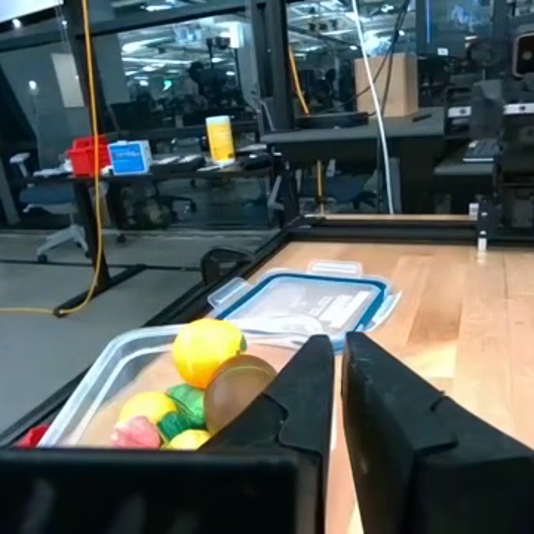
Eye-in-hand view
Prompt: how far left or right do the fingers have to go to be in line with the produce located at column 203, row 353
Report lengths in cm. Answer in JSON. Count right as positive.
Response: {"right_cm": -7.6}

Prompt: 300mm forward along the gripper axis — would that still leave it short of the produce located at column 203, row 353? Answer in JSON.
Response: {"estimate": false}

